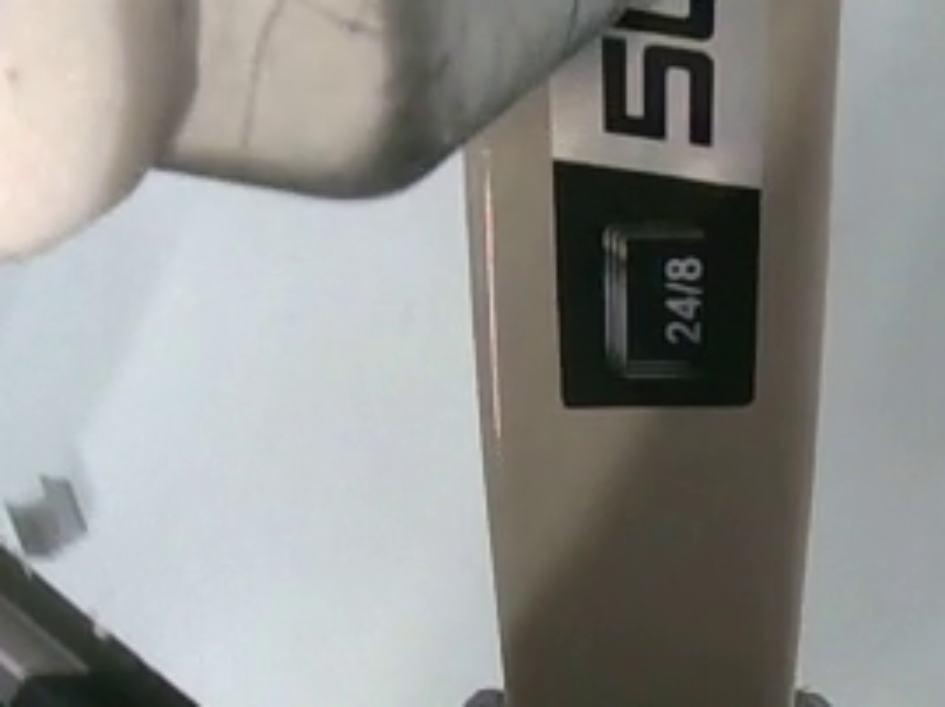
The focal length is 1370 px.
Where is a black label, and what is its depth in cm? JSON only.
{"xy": [652, 250], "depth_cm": 10.9}
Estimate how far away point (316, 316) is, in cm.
29.4
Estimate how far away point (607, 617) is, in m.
0.12
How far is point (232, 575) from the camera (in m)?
0.30
